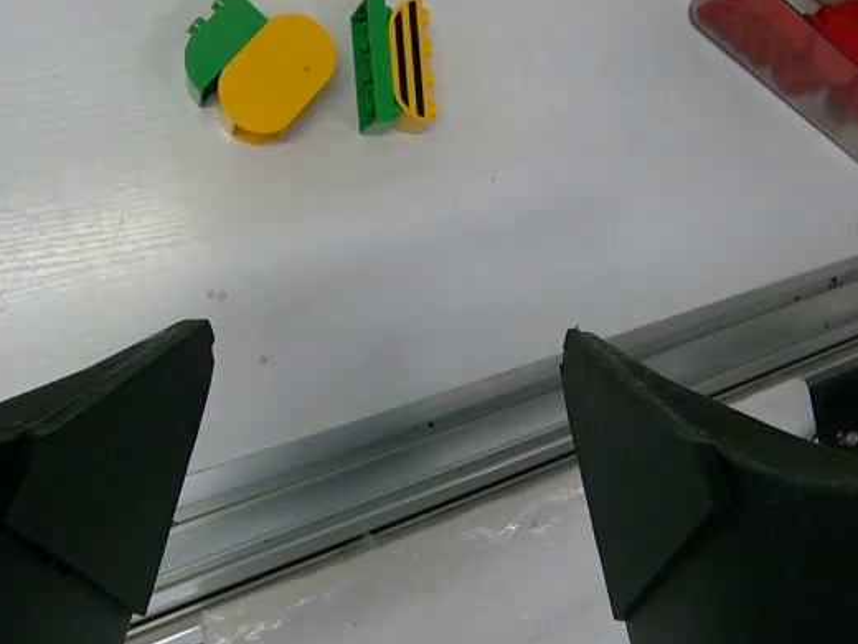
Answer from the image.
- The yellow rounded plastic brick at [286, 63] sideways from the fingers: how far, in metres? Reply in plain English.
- The left-right offset of the yellow rounded plastic brick at [286, 63] with respect to the end effector is 0.053 m left.
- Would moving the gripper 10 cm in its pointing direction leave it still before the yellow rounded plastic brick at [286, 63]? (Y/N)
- Y
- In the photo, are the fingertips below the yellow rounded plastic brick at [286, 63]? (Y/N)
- Y.
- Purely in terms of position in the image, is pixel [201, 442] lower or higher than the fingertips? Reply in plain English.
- Pixel [201, 442] is lower in the image.
